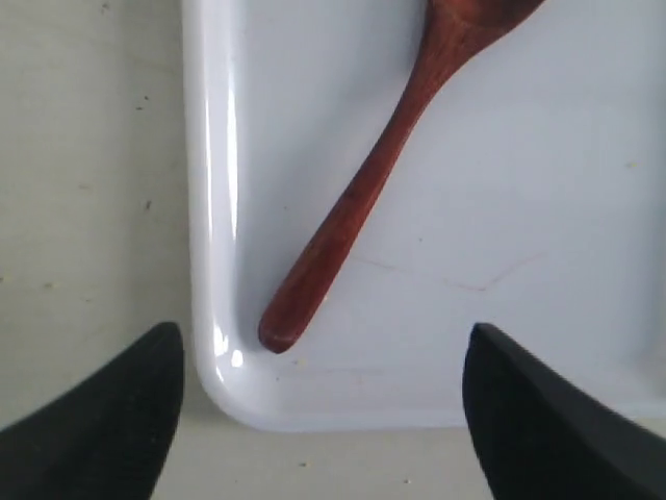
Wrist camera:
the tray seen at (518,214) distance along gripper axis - 3.2 inches
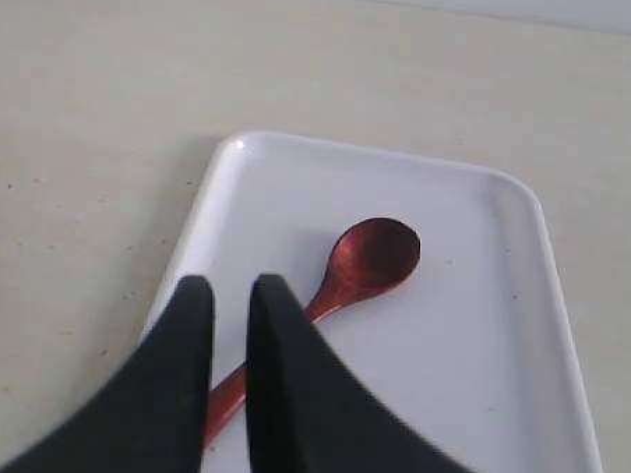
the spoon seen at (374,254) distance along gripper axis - 8.5 inches
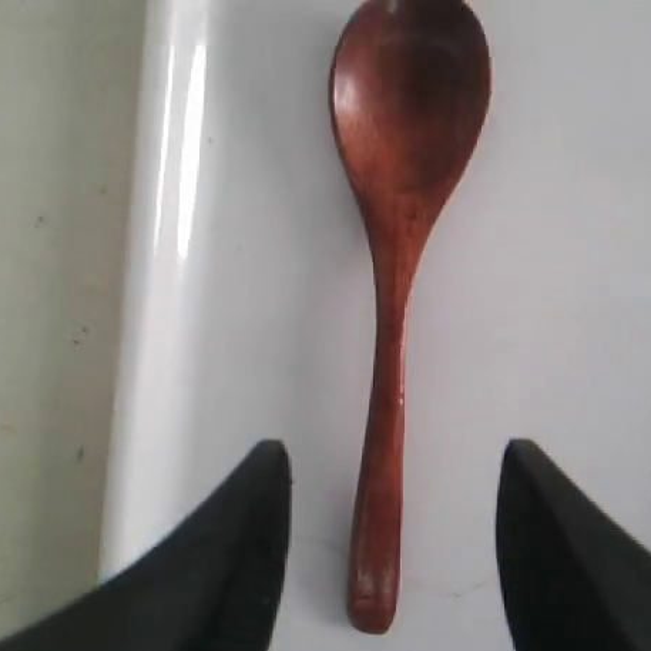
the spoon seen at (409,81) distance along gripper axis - 3.2 inches
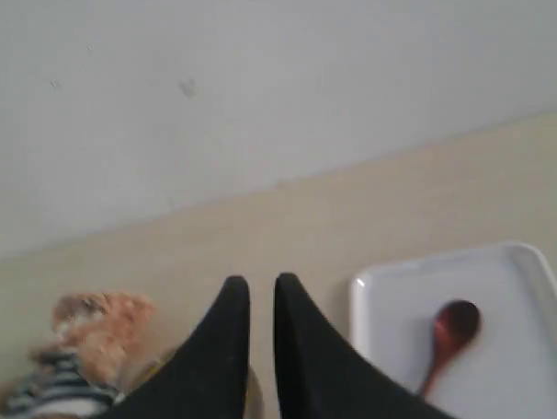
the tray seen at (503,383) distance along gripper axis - 7.9 inches
